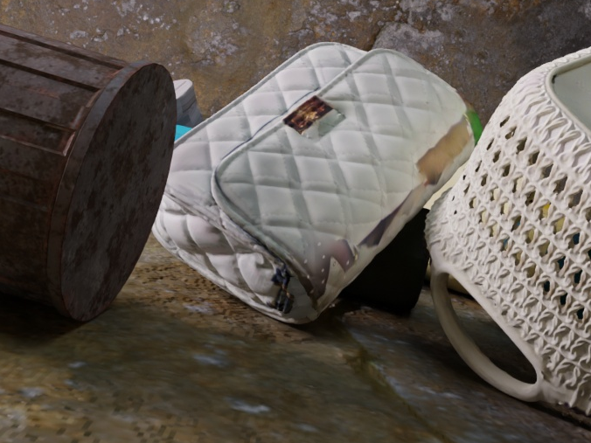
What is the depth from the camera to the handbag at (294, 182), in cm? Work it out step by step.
Edge pixels: (414, 60), (206, 278)
Real span parallel to the image plane ≈ 18.6 cm
Apparent span = √((414 − 206)² + (278 − 60)²) = 301 px
Focal length ≈ 800 px
Depth = focal length × real span ÷ apparent span = 800 × 18.6 ÷ 301 = 49.4 cm
